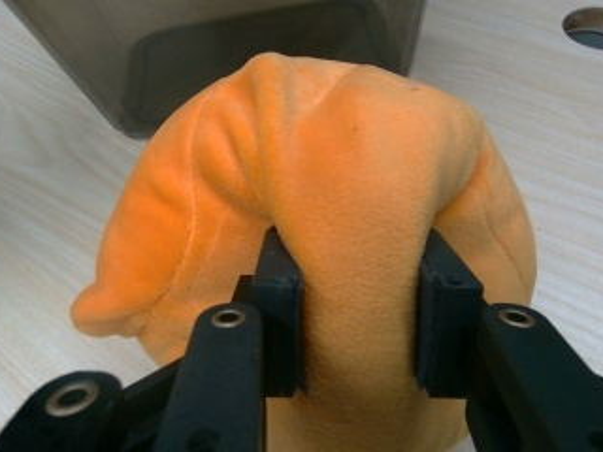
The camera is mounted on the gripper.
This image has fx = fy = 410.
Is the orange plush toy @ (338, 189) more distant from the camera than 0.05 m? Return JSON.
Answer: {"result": true}
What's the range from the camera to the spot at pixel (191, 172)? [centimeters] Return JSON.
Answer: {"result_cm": 9.8}
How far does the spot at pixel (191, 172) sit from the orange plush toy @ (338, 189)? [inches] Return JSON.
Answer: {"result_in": 1.5}
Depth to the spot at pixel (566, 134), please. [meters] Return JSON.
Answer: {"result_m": 0.223}
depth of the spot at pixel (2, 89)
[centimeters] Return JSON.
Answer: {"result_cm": 31.2}
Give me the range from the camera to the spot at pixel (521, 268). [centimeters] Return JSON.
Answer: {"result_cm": 11.4}
